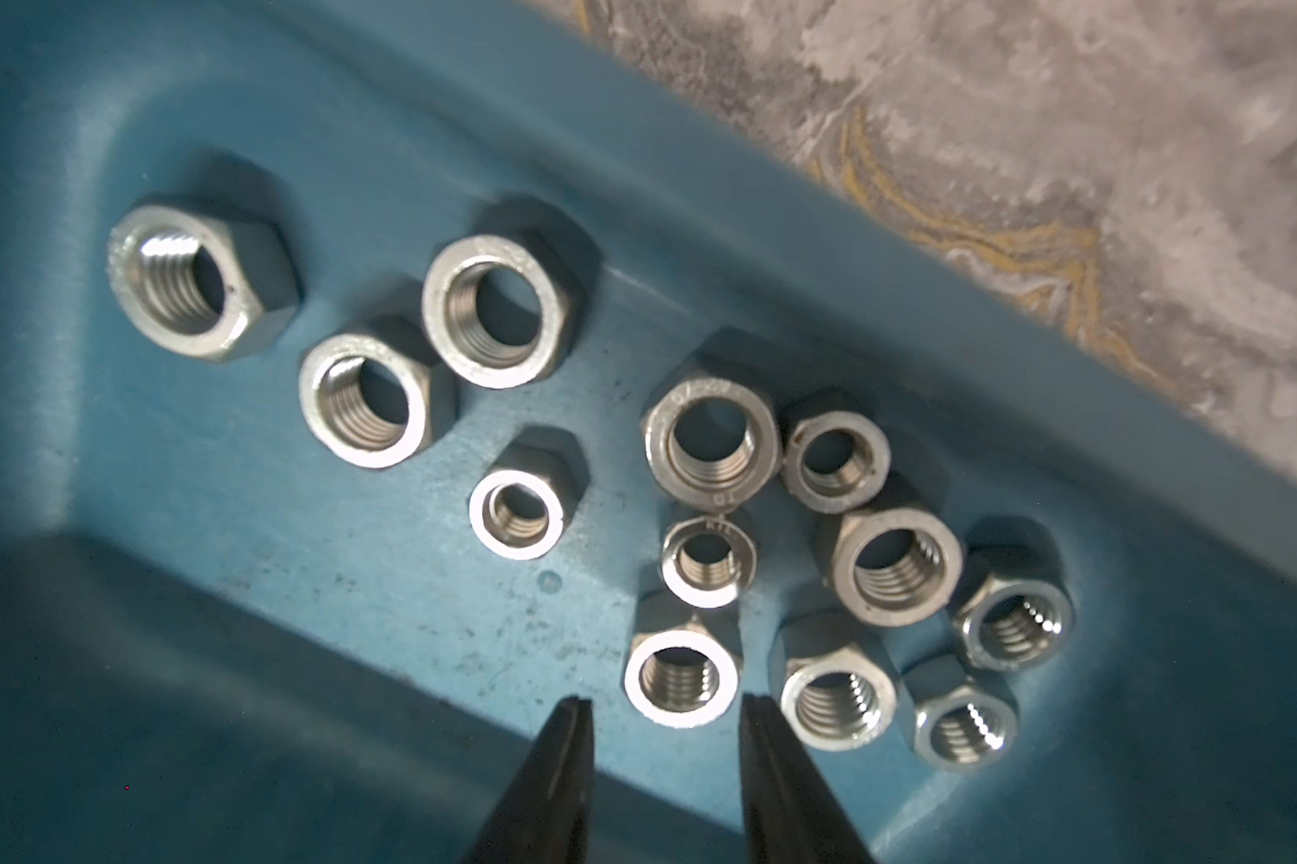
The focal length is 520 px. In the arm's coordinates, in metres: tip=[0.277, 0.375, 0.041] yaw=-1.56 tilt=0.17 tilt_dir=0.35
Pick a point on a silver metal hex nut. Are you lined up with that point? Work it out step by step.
Silver metal hex nut: at (494, 364)
Spot straight below the gripper: (680, 634)
Error right in the image ≈ -0.033 m
Error up in the image ≈ 0.058 m
Image right, in the arm's axes = (cos(yaw), sin(yaw)) = (cos(-1.56), sin(-1.56)) = (0.011, -1.000)
Image up, in the arm's axes = (-sin(yaw), cos(yaw)) = (1.000, 0.011)
Move = error right × image right + error up × image up = -0.033 × (0.011, -1.000) + 0.058 × (1.000, 0.011) = (0.058, 0.034) m
Target = tip + move = (0.277, 0.375) + (0.058, 0.034) = (0.335, 0.409) m
Distance to move = √(0.058² + 0.034²) = 0.067 m
Lined up (within 0.02 m)? 0.067 ≥ 0.02, so no
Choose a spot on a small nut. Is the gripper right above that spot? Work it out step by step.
Small nut: at (682, 670)
Spot straight below the gripper: (680, 634)
Error right in the image ≈ 0.001 m
Error up in the image ≈ -0.008 m
Image right, in the arm's axes = (cos(yaw), sin(yaw)) = (cos(-1.56), sin(-1.56)) = (0.011, -1.000)
Image up, in the arm's axes = (-sin(yaw), cos(yaw)) = (1.000, 0.011)
Move = error right × image right + error up × image up = 0.001 × (0.011, -1.000) + (-0.008) × (1.000, 0.011) = (-0.008, -0.001) m
Target = tip + move = (0.277, 0.375) + (-0.008, -0.001) = (0.269, 0.374) m
Distance to move = √((-0.008)² + (-0.001)²) = 0.008 m
Lined up (within 0.02 m)? 0.008 < 0.02, so yes
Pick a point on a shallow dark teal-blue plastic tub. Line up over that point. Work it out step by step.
Shallow dark teal-blue plastic tub: at (260, 676)
Spot straight below the gripper: (680, 634)
Error right in the image ≈ -0.095 m
Error up in the image ≈ -0.011 m
Image right, in the arm's axes = (cos(yaw), sin(yaw)) = (cos(-1.56), sin(-1.56)) = (0.011, -1.000)
Image up, in the arm's axes = (-sin(yaw), cos(yaw)) = (1.000, 0.011)
Move = error right × image right + error up × image up = -0.095 × (0.011, -1.000) + (-0.011) × (1.000, 0.011) = (-0.012, 0.095) m
Target = tip + move = (0.277, 0.375) + (-0.012, 0.095) = (0.265, 0.470) m
Distance to move = √((-0.012)² + 0.095²) = 0.096 m
Lined up to begin with (within 0.02 m)? 0.096 ≥ 0.02, so no
